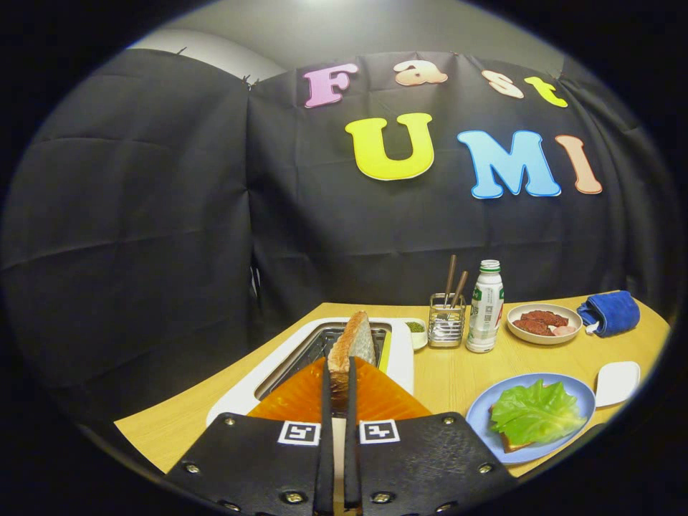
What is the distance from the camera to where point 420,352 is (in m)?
0.424

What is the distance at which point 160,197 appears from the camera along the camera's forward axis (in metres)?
0.548

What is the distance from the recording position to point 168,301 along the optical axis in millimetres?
569

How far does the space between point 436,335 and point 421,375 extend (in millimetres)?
120

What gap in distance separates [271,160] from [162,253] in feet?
1.926

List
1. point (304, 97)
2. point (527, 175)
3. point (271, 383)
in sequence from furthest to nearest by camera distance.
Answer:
point (304, 97)
point (527, 175)
point (271, 383)

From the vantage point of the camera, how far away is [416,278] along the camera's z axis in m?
0.747

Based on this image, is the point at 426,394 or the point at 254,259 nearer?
the point at 426,394

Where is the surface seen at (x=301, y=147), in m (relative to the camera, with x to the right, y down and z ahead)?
(-0.165, -0.504, 0.823)

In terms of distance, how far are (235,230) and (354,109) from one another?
2.410 feet

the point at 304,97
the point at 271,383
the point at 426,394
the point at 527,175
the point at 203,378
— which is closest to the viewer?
the point at 271,383

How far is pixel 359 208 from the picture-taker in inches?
30.88

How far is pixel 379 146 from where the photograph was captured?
2.472 feet

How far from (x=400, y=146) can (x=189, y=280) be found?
89.3 cm

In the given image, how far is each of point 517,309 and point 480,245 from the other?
0.281m

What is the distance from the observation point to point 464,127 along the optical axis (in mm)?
644

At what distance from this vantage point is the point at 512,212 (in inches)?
24.66

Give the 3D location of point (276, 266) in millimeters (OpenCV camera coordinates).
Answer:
(-267, 40, 908)

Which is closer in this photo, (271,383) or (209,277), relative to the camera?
(271,383)

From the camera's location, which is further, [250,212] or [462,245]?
[250,212]

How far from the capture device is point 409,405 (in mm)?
78

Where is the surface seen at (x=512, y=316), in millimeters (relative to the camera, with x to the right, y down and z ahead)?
(430, 164, 467)

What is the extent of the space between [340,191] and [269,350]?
62.0 centimetres
